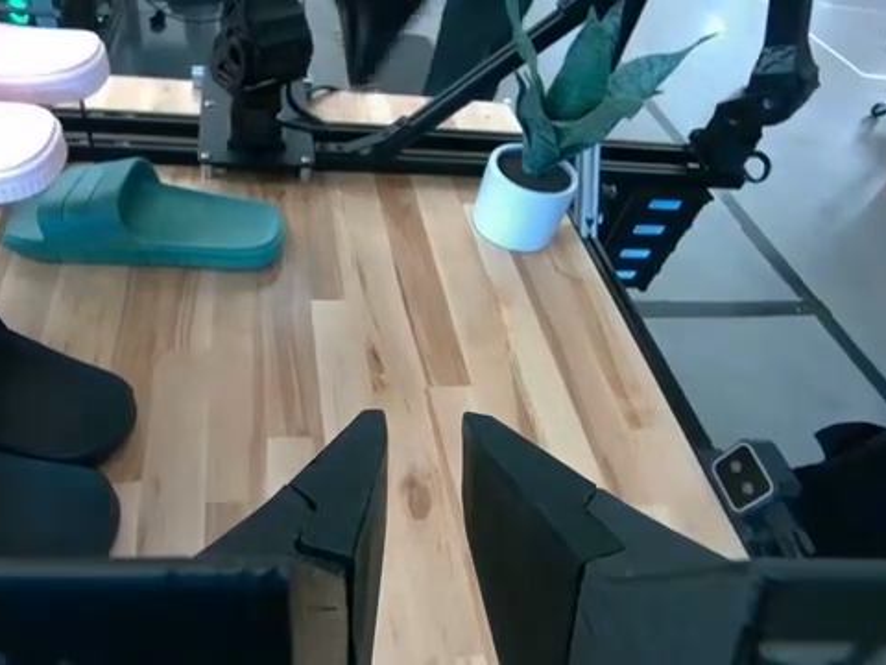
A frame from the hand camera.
**Is the black slides at (26, 444) located at the right of the gripper, in this picture?**
No.

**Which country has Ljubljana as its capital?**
Ljubljana is the capital of Slovenia.

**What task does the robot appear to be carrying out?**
It seems to be sorting or arranging pairs of footwear on a table.

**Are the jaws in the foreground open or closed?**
Open

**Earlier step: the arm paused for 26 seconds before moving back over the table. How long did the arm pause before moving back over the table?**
The arm paused for 26 seconds.

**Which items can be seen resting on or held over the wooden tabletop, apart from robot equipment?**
Green slide, black slides, white-soled footwear, potted plant

